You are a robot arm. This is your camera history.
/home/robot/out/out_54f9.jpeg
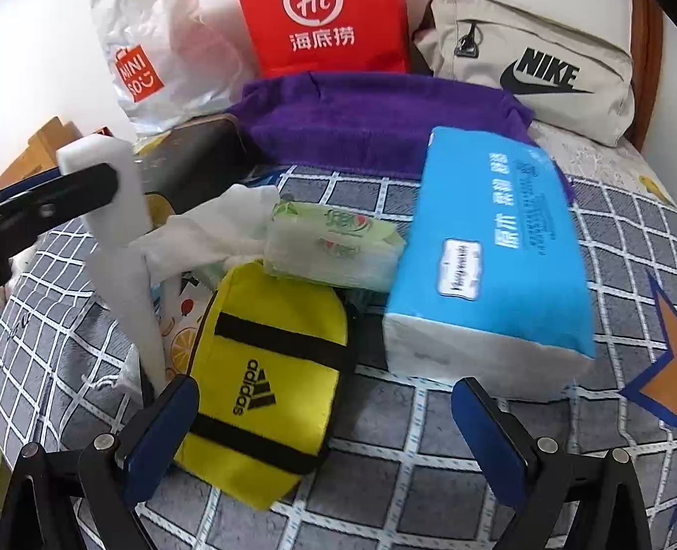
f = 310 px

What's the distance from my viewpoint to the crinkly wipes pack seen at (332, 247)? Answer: 11.4 centimetres.
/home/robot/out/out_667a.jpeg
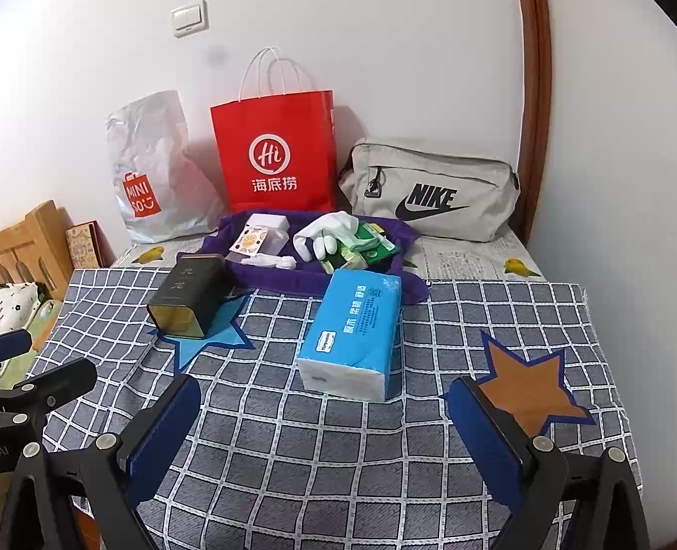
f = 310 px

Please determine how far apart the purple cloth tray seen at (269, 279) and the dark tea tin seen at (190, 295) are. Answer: 12.3 centimetres.
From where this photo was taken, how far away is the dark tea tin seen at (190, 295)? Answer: 35.9 centimetres.
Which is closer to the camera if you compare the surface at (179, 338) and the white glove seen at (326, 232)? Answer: The surface at (179, 338).
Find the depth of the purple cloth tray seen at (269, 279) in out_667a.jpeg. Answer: 44.2 centimetres.
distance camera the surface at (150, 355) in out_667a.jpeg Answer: 34.8 centimetres.
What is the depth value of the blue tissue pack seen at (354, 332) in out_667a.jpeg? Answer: 30.2 centimetres.
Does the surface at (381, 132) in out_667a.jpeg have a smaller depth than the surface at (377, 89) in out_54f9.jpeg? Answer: No.
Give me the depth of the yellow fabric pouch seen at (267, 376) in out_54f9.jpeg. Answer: 12.3 centimetres.
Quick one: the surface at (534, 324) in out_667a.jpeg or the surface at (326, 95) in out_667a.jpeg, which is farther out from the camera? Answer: The surface at (326, 95) in out_667a.jpeg.
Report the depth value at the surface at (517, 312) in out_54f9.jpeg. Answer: 9.4 centimetres.
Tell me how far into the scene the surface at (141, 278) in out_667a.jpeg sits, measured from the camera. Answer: 47.2 centimetres.
